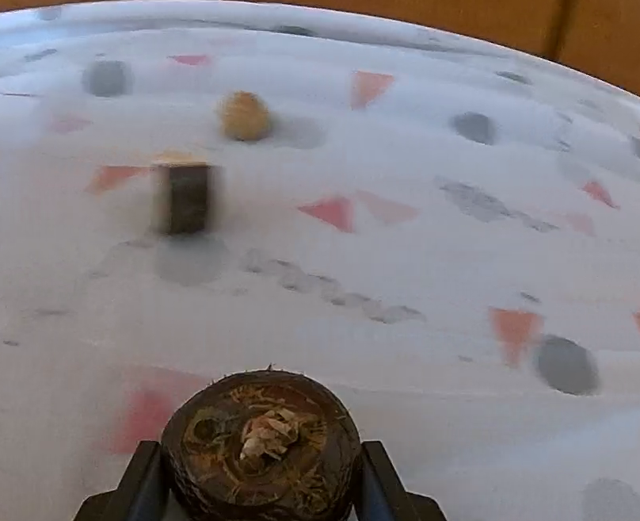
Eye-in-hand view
Query: If I'm looking through this camera, how far away is the point at <596, 449>? Report lengths in cm. Round it. Tell me briefly.
Result: Somewhere near 14 cm.
Query: Find the distance between the point at <325, 479> and the point at <129, 415>. Report lengths in cm. Round it. Tell me briefly.
Result: Estimated: 7 cm.
Query: Find the real distance, not the image one, between the point at <596, 449> and the point at <154, 123>. Report lengths in cm. Round it. Tell me briefly.
Result: Around 26 cm.
